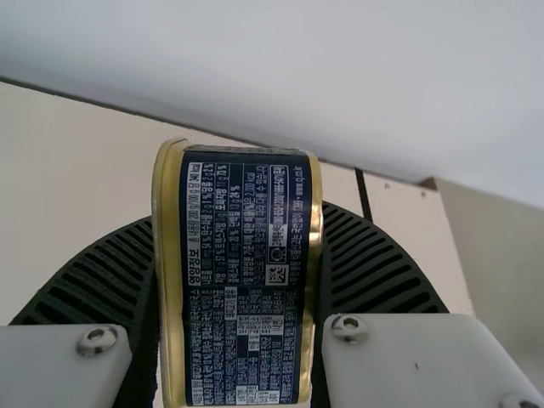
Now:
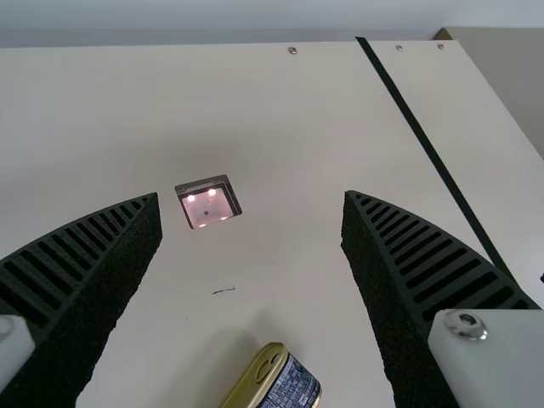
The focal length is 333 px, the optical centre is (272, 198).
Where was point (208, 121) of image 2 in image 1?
hidden
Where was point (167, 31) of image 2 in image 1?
[201, 113]
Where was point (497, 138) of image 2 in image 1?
[443, 290]
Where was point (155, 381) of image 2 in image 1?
out of view
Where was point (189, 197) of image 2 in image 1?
hidden
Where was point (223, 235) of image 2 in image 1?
hidden
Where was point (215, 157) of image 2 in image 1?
hidden
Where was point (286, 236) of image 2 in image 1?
hidden
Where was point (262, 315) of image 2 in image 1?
hidden
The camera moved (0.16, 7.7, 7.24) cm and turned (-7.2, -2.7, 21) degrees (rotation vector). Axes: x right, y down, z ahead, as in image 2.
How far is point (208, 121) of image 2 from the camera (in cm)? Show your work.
Match in image 1: hidden, so can't triangulate
Depth by eye ≈ 41.0 cm
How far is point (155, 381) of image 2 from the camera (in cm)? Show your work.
Match in image 1: out of view, so can't triangulate
Depth by eye ≈ 27.9 cm
